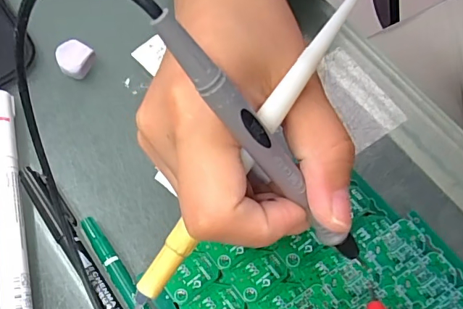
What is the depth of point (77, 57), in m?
0.259
